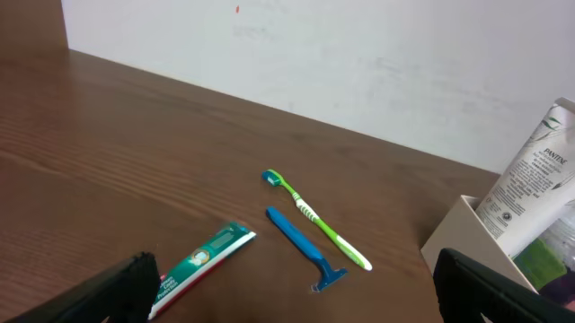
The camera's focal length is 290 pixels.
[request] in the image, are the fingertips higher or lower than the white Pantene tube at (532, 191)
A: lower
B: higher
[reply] A
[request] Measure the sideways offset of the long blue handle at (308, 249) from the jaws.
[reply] Right 1.9cm
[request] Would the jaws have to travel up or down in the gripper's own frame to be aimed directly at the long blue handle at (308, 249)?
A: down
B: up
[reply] A
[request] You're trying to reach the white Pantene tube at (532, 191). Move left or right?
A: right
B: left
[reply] A
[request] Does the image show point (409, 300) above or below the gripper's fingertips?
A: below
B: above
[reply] A
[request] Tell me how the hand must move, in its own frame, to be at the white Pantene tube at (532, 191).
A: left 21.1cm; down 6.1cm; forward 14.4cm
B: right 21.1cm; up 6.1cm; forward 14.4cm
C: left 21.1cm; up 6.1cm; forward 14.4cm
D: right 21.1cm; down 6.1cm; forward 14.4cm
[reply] D
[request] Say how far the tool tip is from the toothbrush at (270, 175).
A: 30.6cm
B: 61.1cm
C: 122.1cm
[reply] A
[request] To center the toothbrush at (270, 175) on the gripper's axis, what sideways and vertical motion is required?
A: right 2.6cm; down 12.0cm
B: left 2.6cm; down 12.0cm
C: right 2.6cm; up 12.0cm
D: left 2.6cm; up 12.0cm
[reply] B
